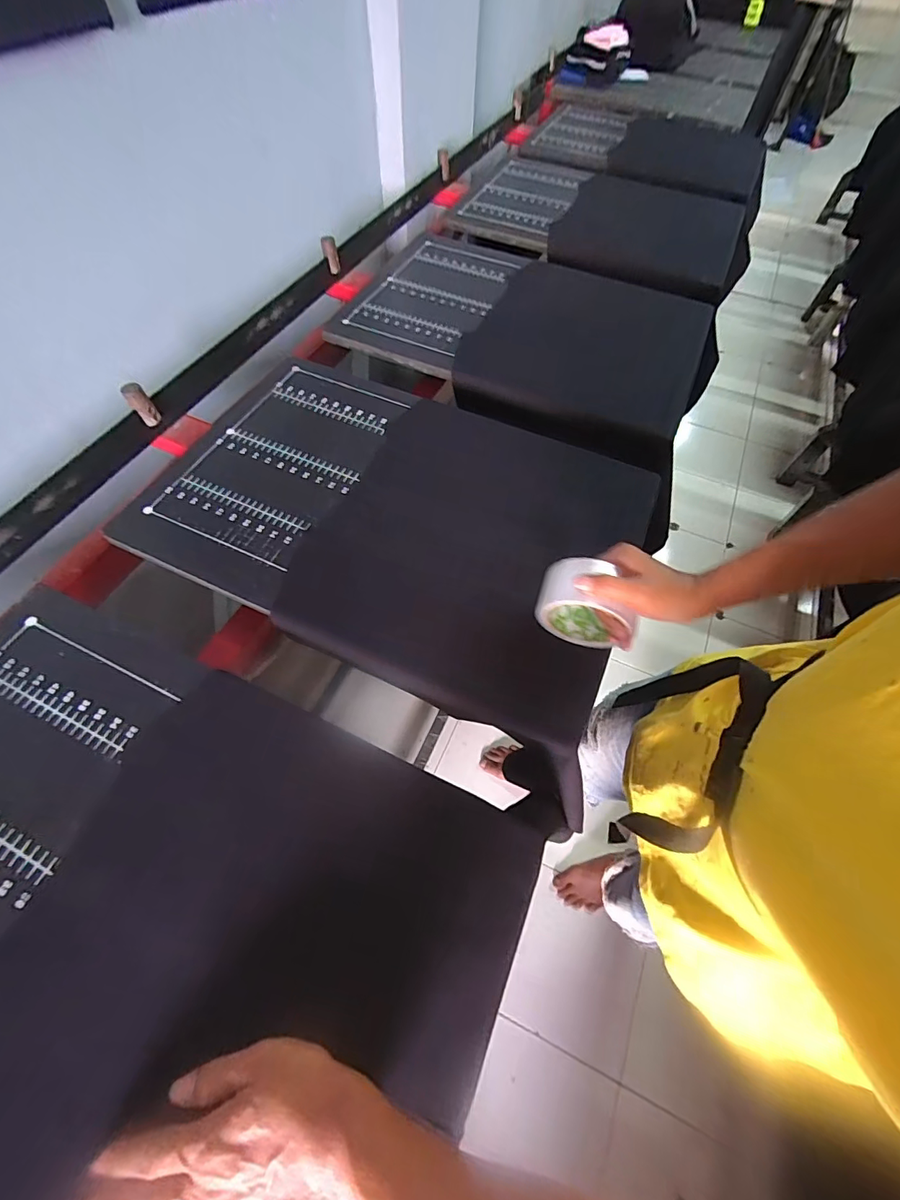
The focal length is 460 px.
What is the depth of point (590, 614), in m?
0.438
